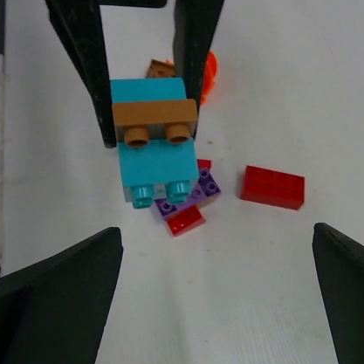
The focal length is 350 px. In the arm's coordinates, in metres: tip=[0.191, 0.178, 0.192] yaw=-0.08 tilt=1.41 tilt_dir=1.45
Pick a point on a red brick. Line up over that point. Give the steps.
Red brick: at (273, 187)
Going straight down, the gripper lands at: (181, 313)
Error right in the picture ≈ 0.083 m
Error up in the picture ≈ 0.120 m
Picture right, in the arm's axes = (cos(yaw), sin(yaw)) = (cos(-0.08), sin(-0.08)) = (0.997, -0.080)
Picture up, in the arm's axes = (-sin(yaw), cos(yaw)) = (0.080, 0.997)
Move = error right × picture right + error up × picture up = 0.083 × (0.997, -0.080) + 0.120 × (0.080, 0.997) = (0.092, 0.113) m
Goal = tip + move = (0.191, 0.178) + (0.092, 0.113) = (0.283, 0.291) m
Length of the move = √(0.092² + 0.113²) = 0.146 m
Already lined up (within 0.02 m)? 0.146 ≥ 0.02, so no
